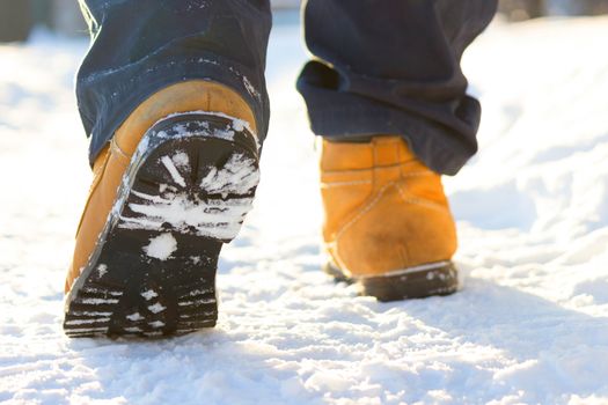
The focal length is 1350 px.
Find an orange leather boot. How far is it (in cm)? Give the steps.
Location: (163, 214)
Opposite edges: (110, 334), (219, 85)
Apparent size = sqrt((219 - 110)^2 + (334 - 85)^2) = 272 px
True size ≈ 19.5 cm
Distance from the camera = focal length * true size / apparent size = 1350 * 19.5 / 272 = 96.8 cm
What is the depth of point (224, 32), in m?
0.994
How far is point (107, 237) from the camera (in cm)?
96.6
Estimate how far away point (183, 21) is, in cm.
98.7
